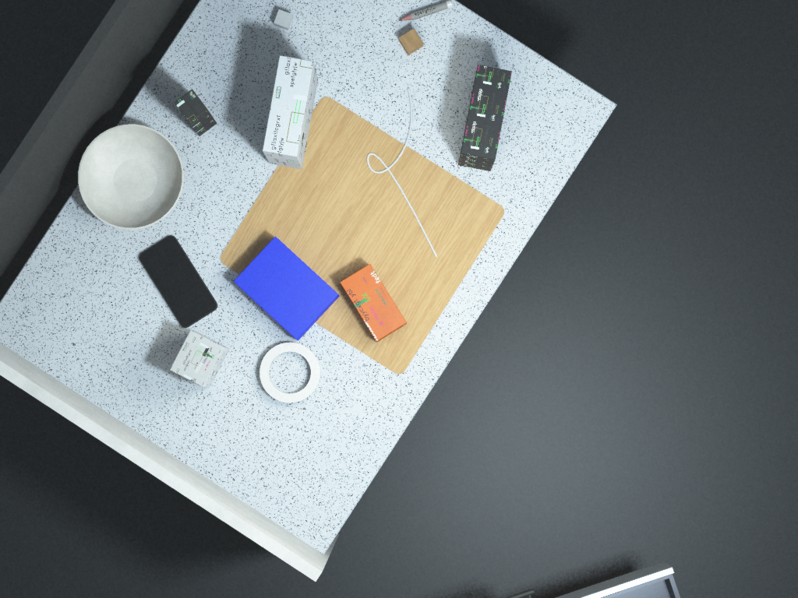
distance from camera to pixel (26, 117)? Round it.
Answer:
4.5 m.
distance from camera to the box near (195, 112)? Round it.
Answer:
3.7 m.
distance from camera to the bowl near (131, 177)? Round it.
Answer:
3.9 m.
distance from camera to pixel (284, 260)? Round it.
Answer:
3.8 m.
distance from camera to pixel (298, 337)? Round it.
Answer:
3.8 m.
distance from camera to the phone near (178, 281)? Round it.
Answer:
3.9 m.
